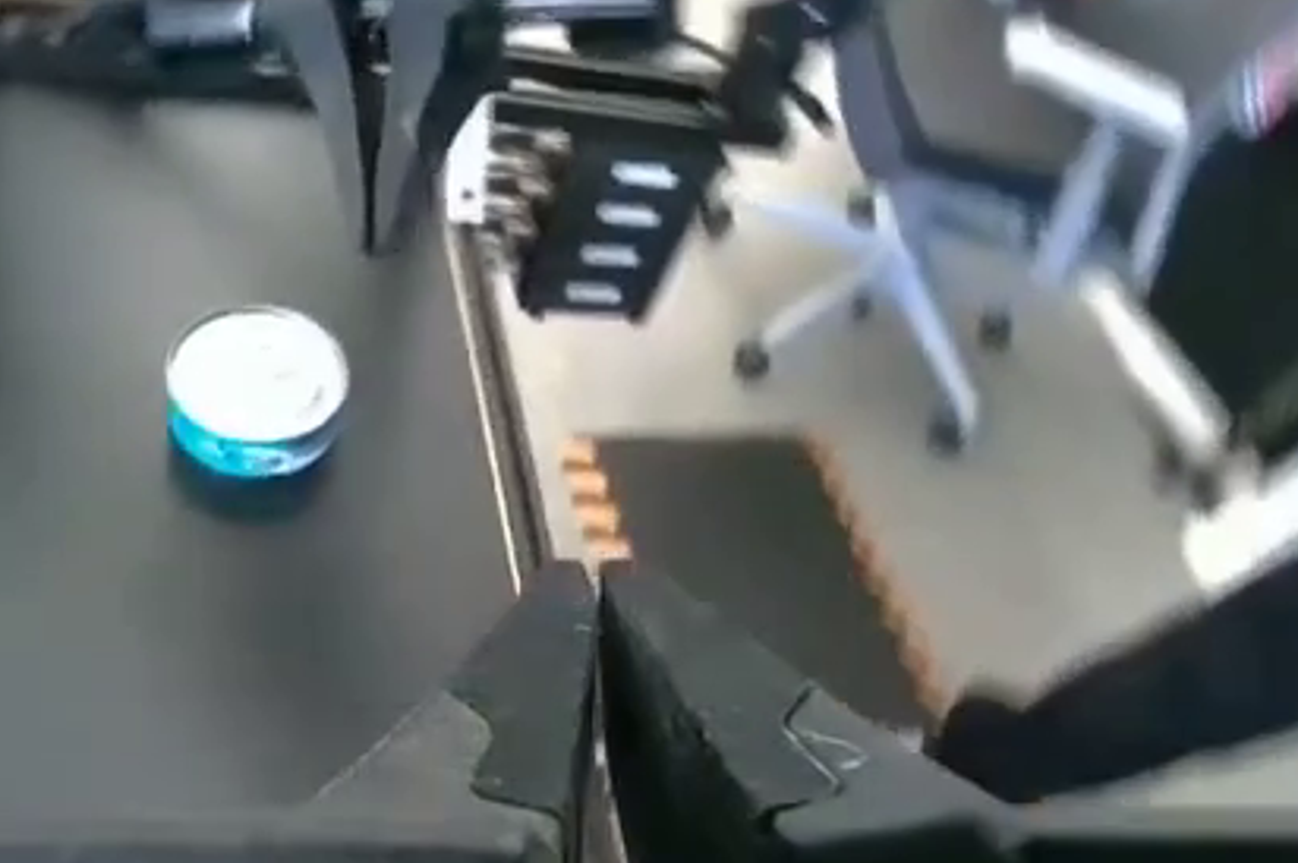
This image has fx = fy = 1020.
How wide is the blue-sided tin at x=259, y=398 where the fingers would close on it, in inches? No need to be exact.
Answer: about 3 in
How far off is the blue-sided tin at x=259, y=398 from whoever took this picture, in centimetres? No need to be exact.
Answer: about 48 cm
